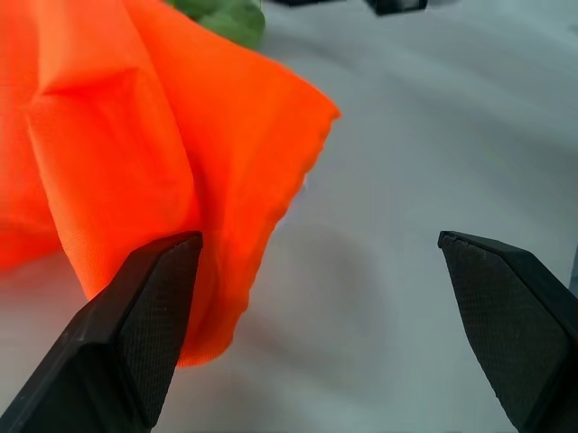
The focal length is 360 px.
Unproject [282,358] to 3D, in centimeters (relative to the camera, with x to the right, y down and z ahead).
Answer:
(-0.2, 4.5, 11.3)

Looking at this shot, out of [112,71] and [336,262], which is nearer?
[112,71]

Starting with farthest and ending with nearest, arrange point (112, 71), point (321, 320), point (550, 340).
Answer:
1. point (321, 320)
2. point (112, 71)
3. point (550, 340)

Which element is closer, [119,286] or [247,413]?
[119,286]

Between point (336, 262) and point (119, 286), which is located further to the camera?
point (336, 262)

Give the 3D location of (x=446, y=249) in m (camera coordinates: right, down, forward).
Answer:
(0.044, 0.009, 0.100)

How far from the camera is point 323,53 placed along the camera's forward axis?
0.220 metres

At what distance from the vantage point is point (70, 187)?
0.267 ft

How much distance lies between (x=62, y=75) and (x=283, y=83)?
0.059 meters

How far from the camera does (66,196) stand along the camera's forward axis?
3.18 inches

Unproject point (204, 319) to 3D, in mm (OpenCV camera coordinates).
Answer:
(-23, 28, 96)

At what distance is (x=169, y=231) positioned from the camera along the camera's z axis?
0.306 ft

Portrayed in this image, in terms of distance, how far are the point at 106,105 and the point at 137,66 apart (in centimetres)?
1.4

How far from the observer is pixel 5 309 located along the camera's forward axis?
3.92 inches

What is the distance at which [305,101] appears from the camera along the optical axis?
110 mm

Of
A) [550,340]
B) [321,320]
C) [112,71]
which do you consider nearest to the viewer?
[550,340]

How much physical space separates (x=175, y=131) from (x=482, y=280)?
8.8cm

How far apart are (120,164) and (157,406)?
58mm

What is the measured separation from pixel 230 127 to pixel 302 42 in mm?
141

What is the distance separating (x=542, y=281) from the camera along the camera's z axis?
69mm

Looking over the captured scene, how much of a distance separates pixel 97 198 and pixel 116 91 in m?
0.030

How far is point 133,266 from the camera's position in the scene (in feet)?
0.242

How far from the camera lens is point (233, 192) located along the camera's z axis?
10.1 cm
